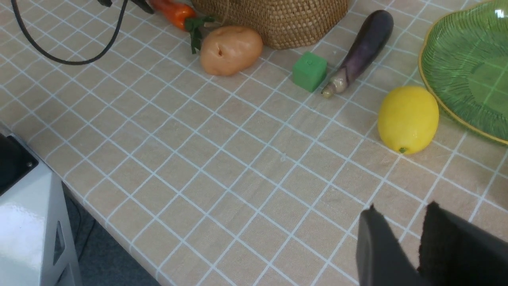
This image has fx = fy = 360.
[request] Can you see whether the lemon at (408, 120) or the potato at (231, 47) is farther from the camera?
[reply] The potato.
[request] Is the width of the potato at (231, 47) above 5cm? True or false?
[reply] True.
